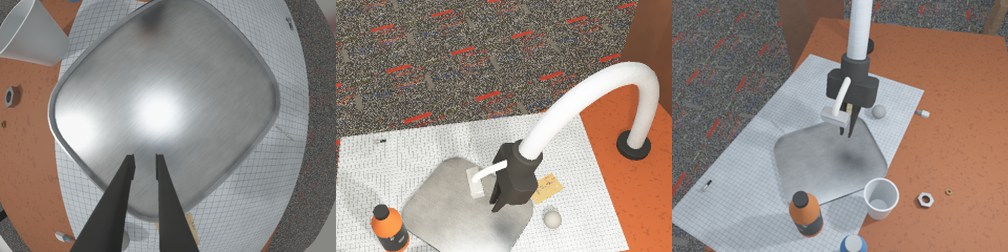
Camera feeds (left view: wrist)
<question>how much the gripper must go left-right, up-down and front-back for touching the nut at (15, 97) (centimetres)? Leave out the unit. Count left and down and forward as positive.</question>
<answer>22.2, -6.2, 6.1</answer>
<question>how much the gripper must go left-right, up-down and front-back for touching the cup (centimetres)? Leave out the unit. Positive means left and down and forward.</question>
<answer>11.4, -11.4, 3.9</answer>
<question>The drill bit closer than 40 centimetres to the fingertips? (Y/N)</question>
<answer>Y</answer>
